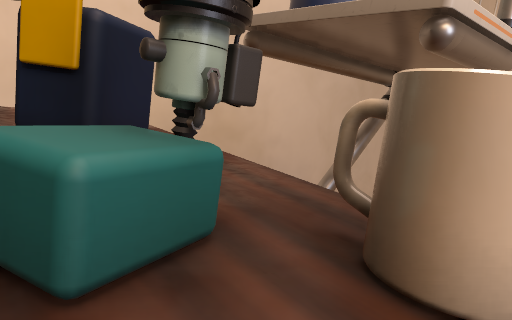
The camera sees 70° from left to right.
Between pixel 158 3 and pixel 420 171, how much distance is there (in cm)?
14.8

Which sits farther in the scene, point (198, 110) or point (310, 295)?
point (198, 110)

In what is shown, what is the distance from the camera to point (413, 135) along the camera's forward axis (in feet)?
0.492

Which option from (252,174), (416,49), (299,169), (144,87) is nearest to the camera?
(252,174)

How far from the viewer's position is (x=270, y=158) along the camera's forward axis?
2.229 m

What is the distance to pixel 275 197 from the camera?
0.289 m

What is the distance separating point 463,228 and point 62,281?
0.465ft

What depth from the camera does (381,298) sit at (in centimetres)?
15.3

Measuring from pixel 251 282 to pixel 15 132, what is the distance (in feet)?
0.353

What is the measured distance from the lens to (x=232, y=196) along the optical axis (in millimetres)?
274

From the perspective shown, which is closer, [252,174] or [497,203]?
[497,203]

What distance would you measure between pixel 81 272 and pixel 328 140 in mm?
2491

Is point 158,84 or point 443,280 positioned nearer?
point 443,280

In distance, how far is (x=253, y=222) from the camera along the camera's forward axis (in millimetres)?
223

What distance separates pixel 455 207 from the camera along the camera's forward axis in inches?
5.44

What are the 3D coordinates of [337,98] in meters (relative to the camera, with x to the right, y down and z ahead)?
(0.560, -0.423, 2.500)

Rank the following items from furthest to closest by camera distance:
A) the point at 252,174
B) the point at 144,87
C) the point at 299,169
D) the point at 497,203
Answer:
the point at 299,169
the point at 144,87
the point at 252,174
the point at 497,203

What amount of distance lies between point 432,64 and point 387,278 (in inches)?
36.84

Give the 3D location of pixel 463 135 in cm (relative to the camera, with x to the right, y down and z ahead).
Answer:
(7.7, -0.9, 13.5)

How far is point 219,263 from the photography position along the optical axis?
163 millimetres

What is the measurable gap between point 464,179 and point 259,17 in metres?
0.699

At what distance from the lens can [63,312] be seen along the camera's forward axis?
11.5 centimetres

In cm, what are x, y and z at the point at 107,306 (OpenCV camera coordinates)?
(-5.0, 4.9, 12.1)
